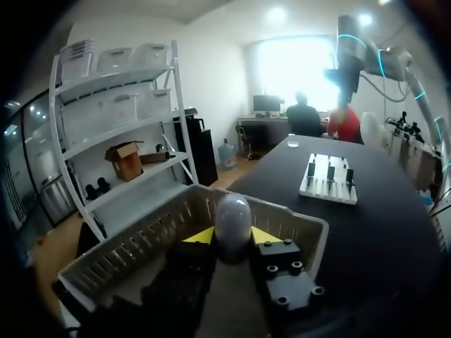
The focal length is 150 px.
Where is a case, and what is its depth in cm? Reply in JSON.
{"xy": [232, 222], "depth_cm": 9.1}
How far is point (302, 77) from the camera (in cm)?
223.5
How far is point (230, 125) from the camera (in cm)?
263.5
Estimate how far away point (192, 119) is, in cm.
170.1
